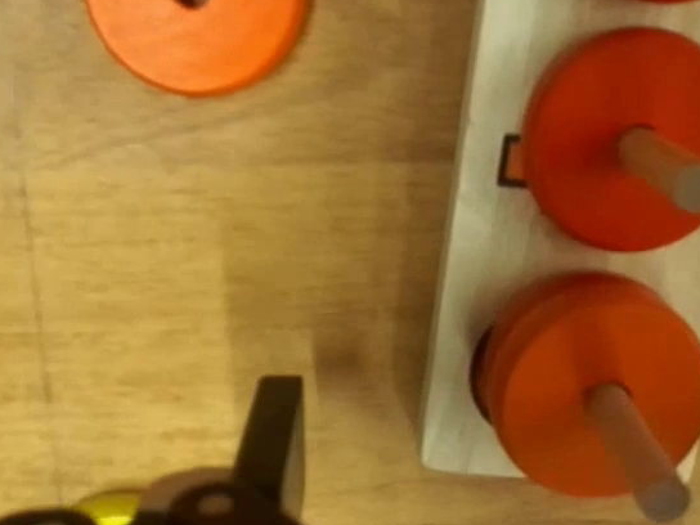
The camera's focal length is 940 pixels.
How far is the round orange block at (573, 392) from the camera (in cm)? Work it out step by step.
Real span ≈ 3.7 cm
Endpoints: (498, 437), (689, 325)
Apparent span = √((689 - 498)² + (437 - 325)²) = 221 px
Depth = focal length · real span / apparent span = 940 · 3.7 / 221 = 15.7 cm
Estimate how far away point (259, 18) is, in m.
0.16
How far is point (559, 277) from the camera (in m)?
0.17
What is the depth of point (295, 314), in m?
0.19
